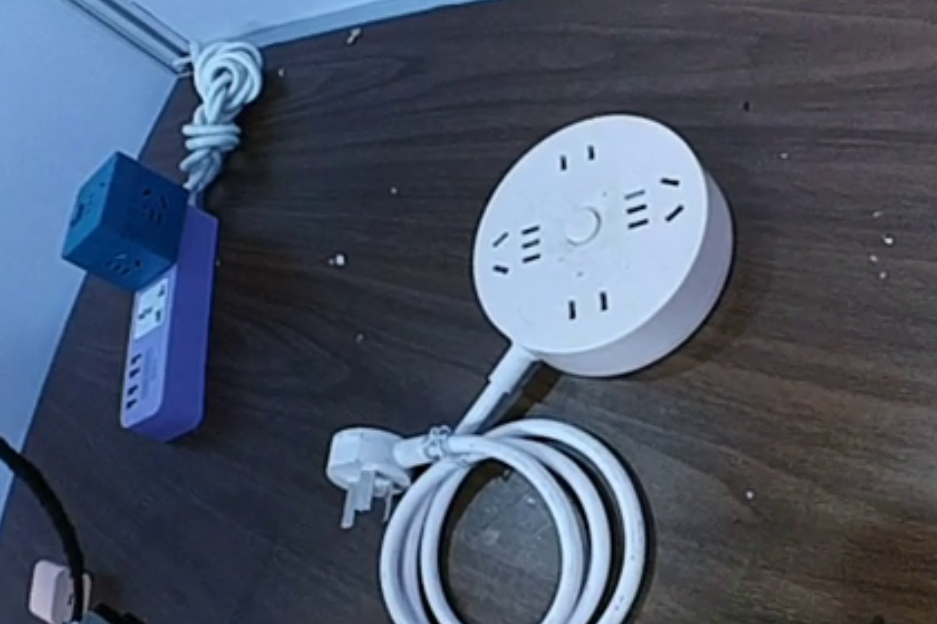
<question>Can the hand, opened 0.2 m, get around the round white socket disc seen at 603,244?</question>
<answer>Yes</answer>
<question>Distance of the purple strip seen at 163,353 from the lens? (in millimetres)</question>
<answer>419 mm</answer>
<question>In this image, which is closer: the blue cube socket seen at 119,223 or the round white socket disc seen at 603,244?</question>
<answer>The round white socket disc</answer>
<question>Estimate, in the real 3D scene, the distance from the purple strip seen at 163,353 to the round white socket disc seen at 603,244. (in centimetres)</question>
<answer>28.8 cm</answer>
